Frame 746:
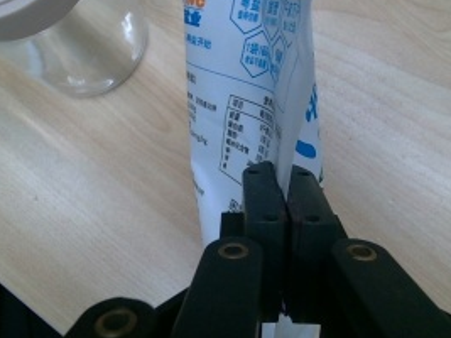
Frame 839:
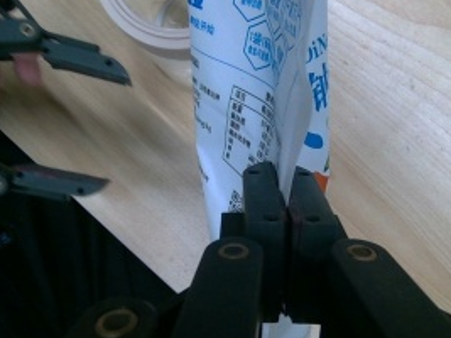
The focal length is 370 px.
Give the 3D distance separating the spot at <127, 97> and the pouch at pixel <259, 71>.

They're about 15.7 centimeters apart.

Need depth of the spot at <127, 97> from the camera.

26.5 centimeters.

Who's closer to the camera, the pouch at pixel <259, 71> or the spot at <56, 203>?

Pretty sure it's the pouch at pixel <259, 71>.

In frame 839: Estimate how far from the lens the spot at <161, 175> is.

About 26.2 centimeters from the camera.

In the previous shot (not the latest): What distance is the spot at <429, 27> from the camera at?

The camera is 22.1 centimeters from the spot at <429, 27>.

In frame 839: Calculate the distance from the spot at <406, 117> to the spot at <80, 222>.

Around 27.6 centimeters.

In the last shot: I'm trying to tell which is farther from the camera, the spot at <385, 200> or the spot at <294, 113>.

That's the spot at <385, 200>.

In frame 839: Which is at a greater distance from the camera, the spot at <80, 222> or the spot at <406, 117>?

The spot at <80, 222> sits farther back.

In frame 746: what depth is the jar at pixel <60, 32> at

About 16.4 centimeters.

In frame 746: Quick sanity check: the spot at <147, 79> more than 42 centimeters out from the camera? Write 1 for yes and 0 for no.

0

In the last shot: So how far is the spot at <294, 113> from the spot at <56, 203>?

That's roughly 27.9 centimeters.

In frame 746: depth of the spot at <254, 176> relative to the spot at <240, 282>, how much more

Looks like 4.4 centimeters.

